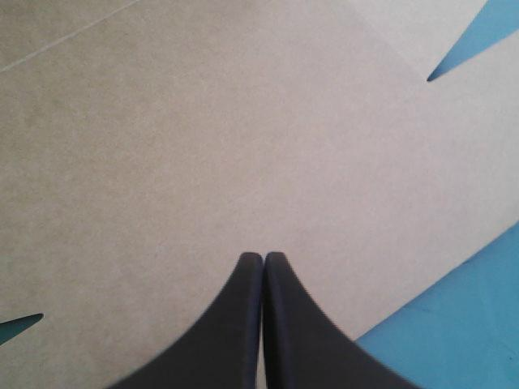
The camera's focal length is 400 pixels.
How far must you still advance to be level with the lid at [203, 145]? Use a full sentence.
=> The remaining forward travel before the fingers are even with the lid at [203, 145] is 15.9 centimeters.
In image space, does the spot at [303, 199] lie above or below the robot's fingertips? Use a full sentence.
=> The spot at [303, 199] appears above the robot's fingertips in the 2D image.
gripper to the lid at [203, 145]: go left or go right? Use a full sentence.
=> Compared with the jaws, the lid at [203, 145] is off to the left.
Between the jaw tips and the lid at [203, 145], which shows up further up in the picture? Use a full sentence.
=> In the picture, the lid at [203, 145] appears further up.
